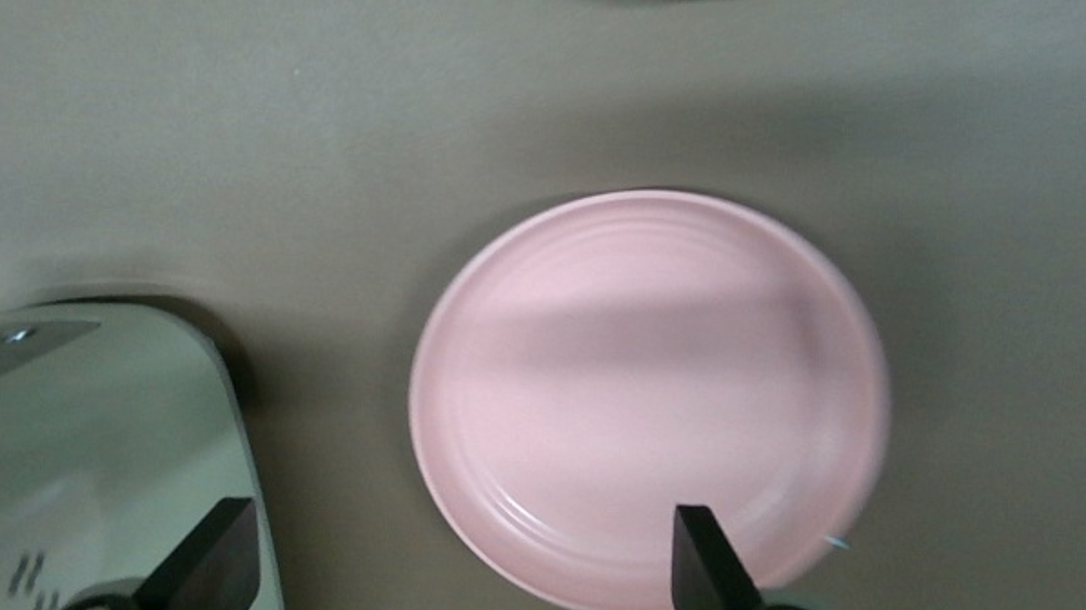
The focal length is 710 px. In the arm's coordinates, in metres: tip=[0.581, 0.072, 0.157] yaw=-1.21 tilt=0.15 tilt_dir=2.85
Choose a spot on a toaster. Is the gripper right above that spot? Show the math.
Toaster: at (78, 469)
Where the gripper would land: (519, 344)
Gap right in the image ≈ -0.133 m
Gap up in the image ≈ -0.010 m
Image right, in the arm's axes = (cos(yaw), sin(yaw)) = (cos(-1.21), sin(-1.21)) = (0.353, -0.936)
Image up, in the arm's axes = (-sin(yaw), cos(yaw)) = (0.936, 0.353)
Move = gap right * image right + gap up * image up = -0.133 * (0.353, -0.936) + (-0.010) * (0.936, 0.353) = (-0.056, 0.121) m
Goal = tip + move = (0.581, 0.072) + (-0.056, 0.121) = (0.525, 0.193) m
Distance to move = sqrt((-0.056)^2 + 0.121^2) = 0.133 m
Lined up (within 0.02 m)? 0.133 >= 0.02, so no
